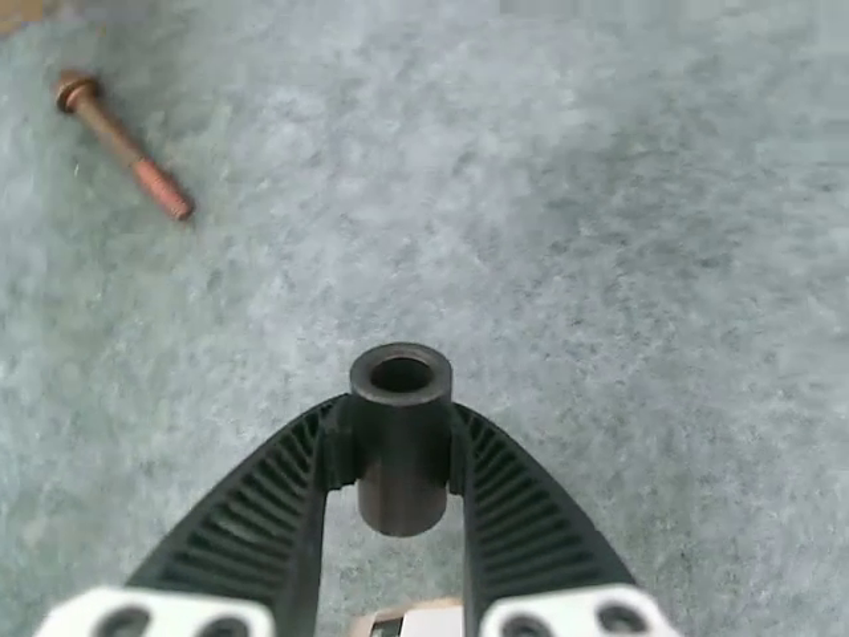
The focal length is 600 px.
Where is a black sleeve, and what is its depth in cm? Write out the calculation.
Location: (401, 458)
Endpoints: (386, 535), (391, 344)
Size in pixels = sqrt((391 - 386)^2 + (535 - 344)^2) = 191 px
Physical size: about 4.1 cm
Depth = focal length * physical size / size in pixels = 600 * 4.1 / 191 = 12.9 cm
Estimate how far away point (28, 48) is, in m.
0.26
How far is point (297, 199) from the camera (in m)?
0.26
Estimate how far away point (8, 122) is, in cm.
26.2
